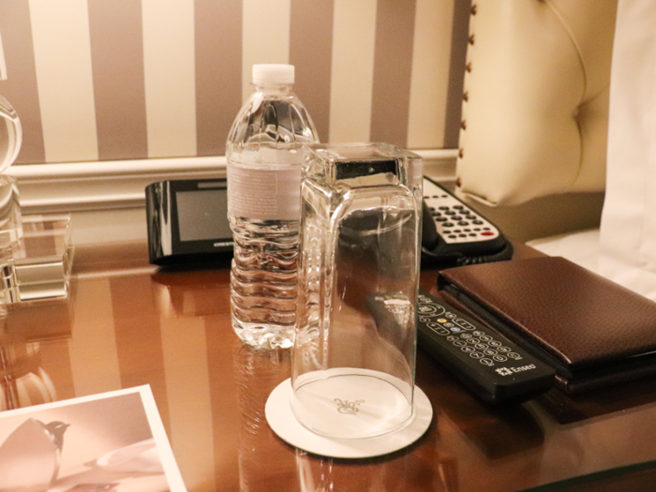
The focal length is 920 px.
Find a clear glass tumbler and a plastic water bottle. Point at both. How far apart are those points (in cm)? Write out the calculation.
Clear glass tumbler: at (358, 290), depth ≈ 55.4 cm
Plastic water bottle: at (265, 205), depth ≈ 59.3 cm
Offset in the image plane ≈ 7.8 cm
Depth offset = 59.3 - 55.4 = 3.9 cm
Distance = √(offset in the image plane² + depth offset²) = √(7.8² + 3.9²) = 8.7 cm
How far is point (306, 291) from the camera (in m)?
0.547
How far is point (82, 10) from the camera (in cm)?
82.2
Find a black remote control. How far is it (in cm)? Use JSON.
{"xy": [479, 354], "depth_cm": 56.7}
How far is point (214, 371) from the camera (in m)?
0.597
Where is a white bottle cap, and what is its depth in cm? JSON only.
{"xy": [273, 73], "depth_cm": 59.4}
